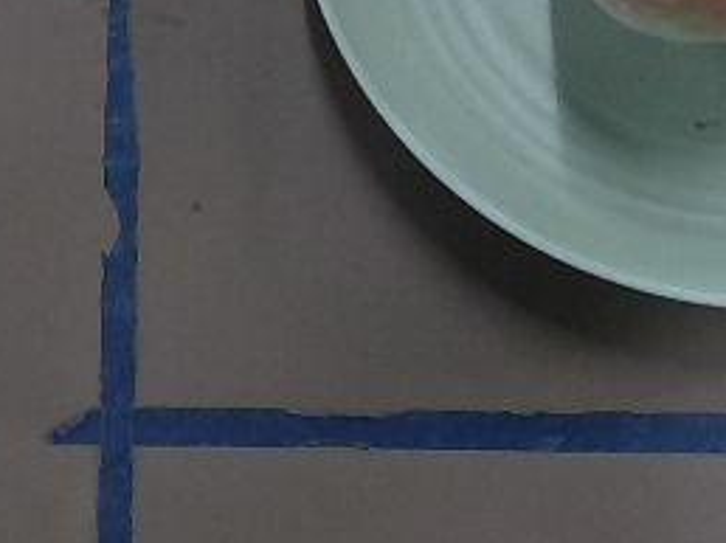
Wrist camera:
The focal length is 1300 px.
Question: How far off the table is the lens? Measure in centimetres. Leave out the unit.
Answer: 33.5

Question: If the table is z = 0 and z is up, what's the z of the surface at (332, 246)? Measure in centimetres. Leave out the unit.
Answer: 0.0

